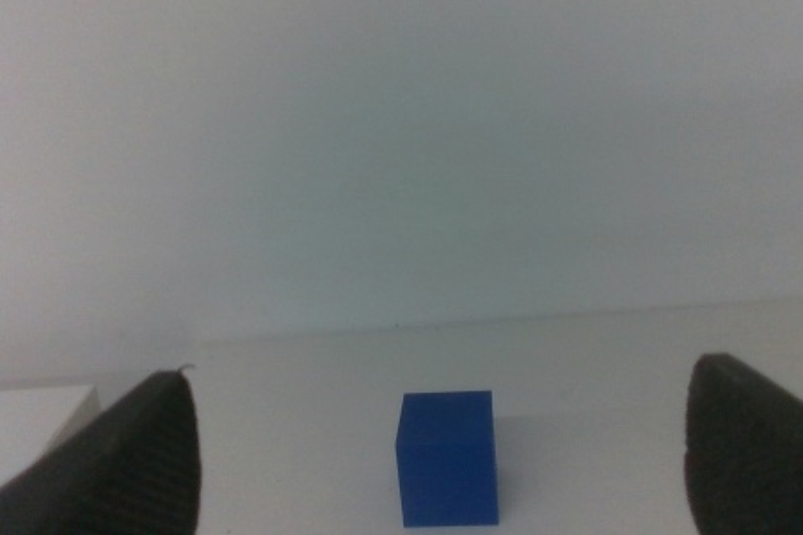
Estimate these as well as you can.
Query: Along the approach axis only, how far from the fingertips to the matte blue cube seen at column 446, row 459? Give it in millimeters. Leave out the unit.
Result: 241
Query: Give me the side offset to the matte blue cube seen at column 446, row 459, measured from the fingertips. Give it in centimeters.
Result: right: 1.3
